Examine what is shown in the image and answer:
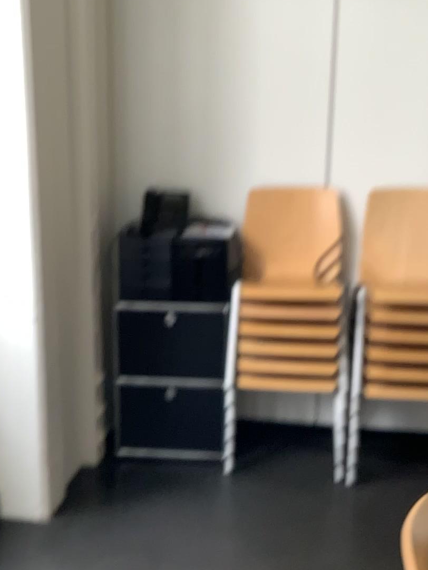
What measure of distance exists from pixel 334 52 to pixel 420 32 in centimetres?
37

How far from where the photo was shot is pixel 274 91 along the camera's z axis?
3.89 metres

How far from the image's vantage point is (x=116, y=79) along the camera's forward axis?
401 centimetres

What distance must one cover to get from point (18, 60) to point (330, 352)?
1.69 meters

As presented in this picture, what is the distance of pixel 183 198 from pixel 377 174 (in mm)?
891

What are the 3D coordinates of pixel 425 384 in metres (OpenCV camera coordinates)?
(0.90, 0.43, 3.70)

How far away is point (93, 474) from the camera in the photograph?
3.63 m

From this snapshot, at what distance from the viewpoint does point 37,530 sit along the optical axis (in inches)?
124

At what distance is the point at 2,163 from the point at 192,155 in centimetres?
121

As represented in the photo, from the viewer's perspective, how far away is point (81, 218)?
3490mm

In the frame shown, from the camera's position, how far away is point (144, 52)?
12.9 feet

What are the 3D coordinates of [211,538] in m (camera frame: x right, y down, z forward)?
(-0.01, 0.93, 3.12)

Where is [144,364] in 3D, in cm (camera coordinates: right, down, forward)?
(-31, 36, 384)

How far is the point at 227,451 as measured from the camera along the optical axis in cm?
376

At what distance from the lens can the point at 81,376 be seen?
140 inches

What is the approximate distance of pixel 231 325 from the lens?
3.67m
